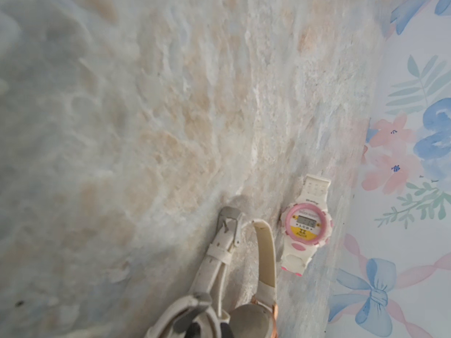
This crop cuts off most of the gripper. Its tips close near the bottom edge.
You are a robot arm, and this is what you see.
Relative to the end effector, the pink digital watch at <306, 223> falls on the right.
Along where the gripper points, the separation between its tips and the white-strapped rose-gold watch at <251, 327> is 1.8 centimetres.
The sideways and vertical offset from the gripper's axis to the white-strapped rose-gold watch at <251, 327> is 2.0 centimetres to the right and 2.2 centimetres down.
